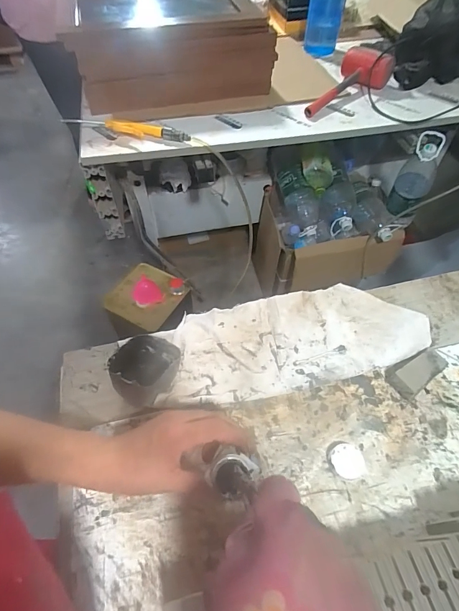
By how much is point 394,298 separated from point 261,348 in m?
0.220

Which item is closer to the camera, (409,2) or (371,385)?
(371,385)

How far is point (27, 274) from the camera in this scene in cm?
183.6

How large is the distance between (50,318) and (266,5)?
149.8 centimetres

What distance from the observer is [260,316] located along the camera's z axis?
48.5cm

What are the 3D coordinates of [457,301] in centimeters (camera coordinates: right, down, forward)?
(33.7, -0.6, 51.6)

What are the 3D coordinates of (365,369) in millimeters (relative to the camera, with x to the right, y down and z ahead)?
(170, 80, 436)

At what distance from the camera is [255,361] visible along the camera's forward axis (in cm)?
44.6

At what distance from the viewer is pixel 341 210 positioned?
1.177 m

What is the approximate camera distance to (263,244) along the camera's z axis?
1503 mm

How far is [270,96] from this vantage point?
3.079 feet

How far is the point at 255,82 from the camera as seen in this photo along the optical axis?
906 millimetres

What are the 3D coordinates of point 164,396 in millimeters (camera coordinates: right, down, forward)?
(-76, 107, 410)

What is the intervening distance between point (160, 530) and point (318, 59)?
128.8 centimetres

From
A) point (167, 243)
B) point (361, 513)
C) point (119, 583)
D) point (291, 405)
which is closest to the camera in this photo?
point (119, 583)

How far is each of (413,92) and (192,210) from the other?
78.0cm

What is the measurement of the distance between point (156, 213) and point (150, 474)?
1.166 m

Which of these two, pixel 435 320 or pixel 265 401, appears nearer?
pixel 265 401

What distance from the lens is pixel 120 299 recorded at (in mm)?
1267

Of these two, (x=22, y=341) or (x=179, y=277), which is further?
(x=22, y=341)

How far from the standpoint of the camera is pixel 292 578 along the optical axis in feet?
0.509

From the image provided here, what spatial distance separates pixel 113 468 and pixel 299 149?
45.20 inches

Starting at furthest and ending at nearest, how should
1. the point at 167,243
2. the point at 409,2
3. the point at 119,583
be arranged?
the point at 167,243
the point at 409,2
the point at 119,583
